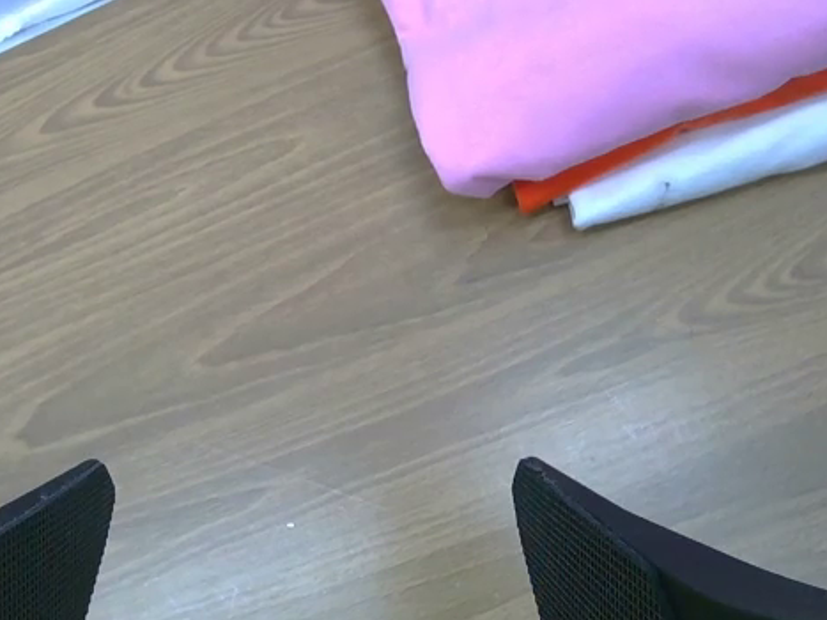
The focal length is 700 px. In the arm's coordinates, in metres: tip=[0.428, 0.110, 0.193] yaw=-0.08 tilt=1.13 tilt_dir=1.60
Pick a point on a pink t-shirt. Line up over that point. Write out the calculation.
Pink t-shirt: pixel (615, 46)
Going straight down, the gripper lands at: (411, 522)
Error right in the image: about 0.093 m
Error up in the image: about 0.169 m
Image right, in the arm's axes = (cos(yaw), sin(yaw)) = (cos(-0.08), sin(-0.08)) = (0.997, -0.080)
Image up, in the arm's axes = (-sin(yaw), cos(yaw)) = (0.080, 0.997)
Move = error right * image right + error up * image up = 0.093 * (0.997, -0.080) + 0.169 * (0.080, 0.997) = (0.106, 0.161) m
New position = tip + move = (0.428, 0.110) + (0.106, 0.161) = (0.534, 0.271) m
Length of the move = sqrt(0.106^2 + 0.161^2) = 0.193 m
Lined up before the move (within 0.02 m)? 0.193 >= 0.02, so no
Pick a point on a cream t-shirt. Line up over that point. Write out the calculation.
Cream t-shirt: pixel (776, 156)
Going straight down, the gripper lands at: (411, 522)
Error right in the image: about 0.164 m
Error up in the image: about 0.147 m
Image right, in the arm's axes = (cos(yaw), sin(yaw)) = (cos(-0.08), sin(-0.08)) = (0.997, -0.080)
Image up, in the arm's axes = (-sin(yaw), cos(yaw)) = (0.080, 0.997)
Move = error right * image right + error up * image up = 0.164 * (0.997, -0.080) + 0.147 * (0.080, 0.997) = (0.175, 0.133) m
New position = tip + move = (0.428, 0.110) + (0.175, 0.133) = (0.603, 0.243) m
Length of the move = sqrt(0.175^2 + 0.133^2) = 0.220 m
Lined up before the move (within 0.02 m)? 0.220 >= 0.02, so no
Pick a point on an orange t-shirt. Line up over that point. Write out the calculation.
Orange t-shirt: pixel (797, 91)
Going straight down, the gripper lands at: (411, 522)
Error right in the image: about 0.167 m
Error up in the image: about 0.163 m
Image right, in the arm's axes = (cos(yaw), sin(yaw)) = (cos(-0.08), sin(-0.08)) = (0.997, -0.080)
Image up, in the arm's axes = (-sin(yaw), cos(yaw)) = (0.080, 0.997)
Move = error right * image right + error up * image up = 0.167 * (0.997, -0.080) + 0.163 * (0.080, 0.997) = (0.180, 0.149) m
New position = tip + move = (0.428, 0.110) + (0.180, 0.149) = (0.608, 0.259) m
Length of the move = sqrt(0.180^2 + 0.149^2) = 0.234 m
Lined up before the move (within 0.02 m)? 0.234 >= 0.02, so no
